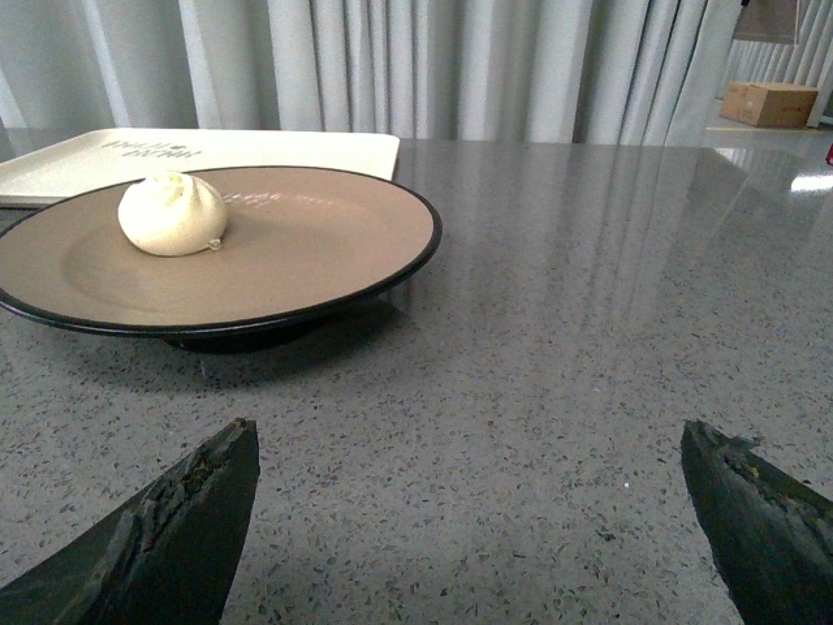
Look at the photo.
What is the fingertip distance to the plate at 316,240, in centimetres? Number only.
24.0
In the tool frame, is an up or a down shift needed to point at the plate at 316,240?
down
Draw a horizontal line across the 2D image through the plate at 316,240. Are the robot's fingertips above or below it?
below
